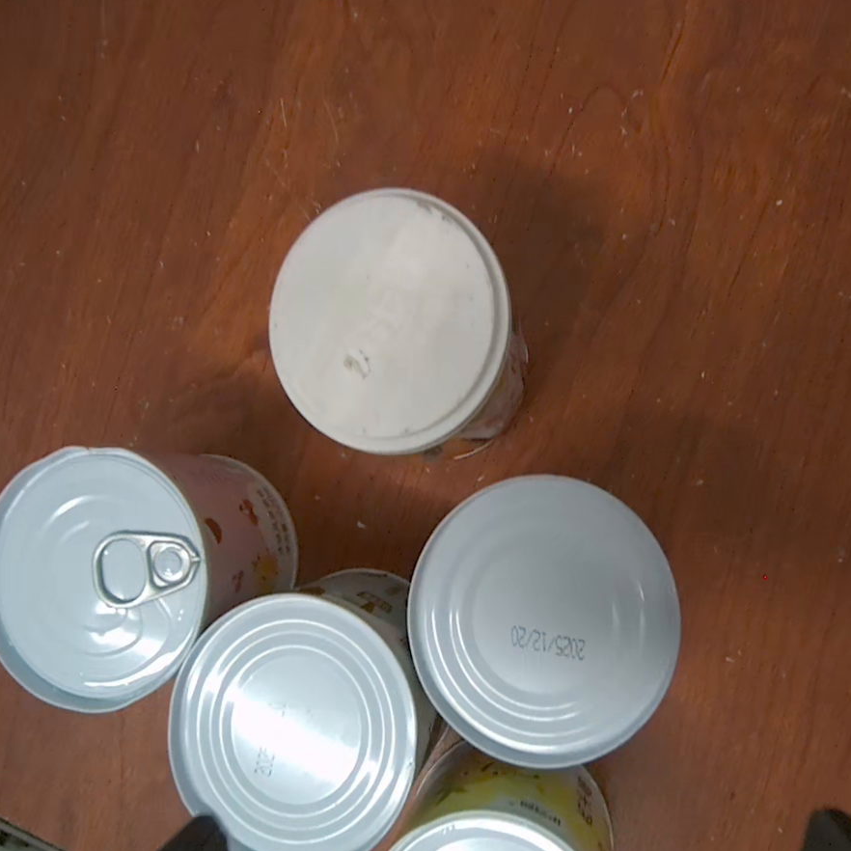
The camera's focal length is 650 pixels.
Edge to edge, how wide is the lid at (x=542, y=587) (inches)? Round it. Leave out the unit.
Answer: 3
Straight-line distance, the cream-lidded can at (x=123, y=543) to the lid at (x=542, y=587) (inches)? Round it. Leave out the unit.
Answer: 5
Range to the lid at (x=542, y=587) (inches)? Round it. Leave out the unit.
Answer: 7
